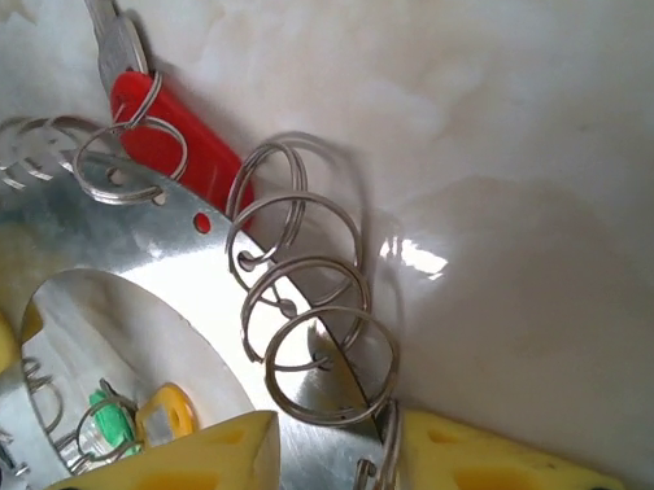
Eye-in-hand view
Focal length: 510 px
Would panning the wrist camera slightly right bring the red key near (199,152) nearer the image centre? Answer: no
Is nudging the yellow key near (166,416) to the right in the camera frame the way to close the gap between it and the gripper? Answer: yes
